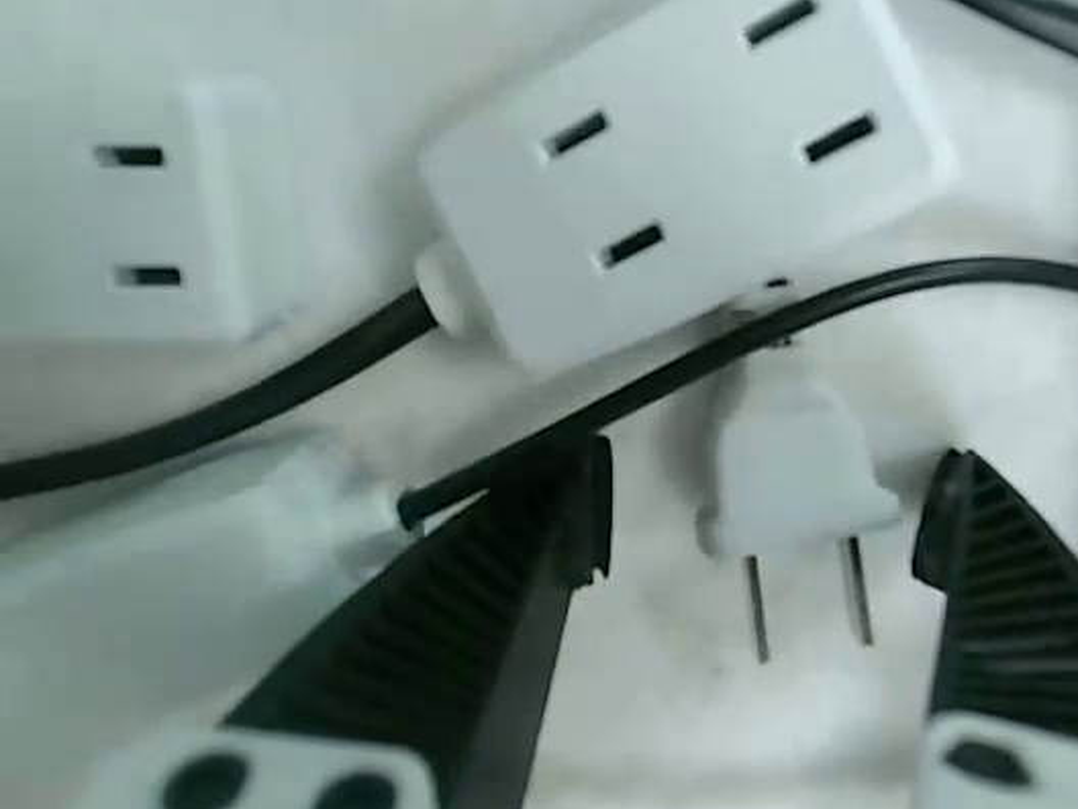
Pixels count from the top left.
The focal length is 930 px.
* **length (the socket block):** 5.1 cm
* **the socket block depth from viewpoint:** 9.5 cm
* **the loose plug depth (from camera):** 11.3 cm
* **the socket block width, estimated:** 3.0 cm
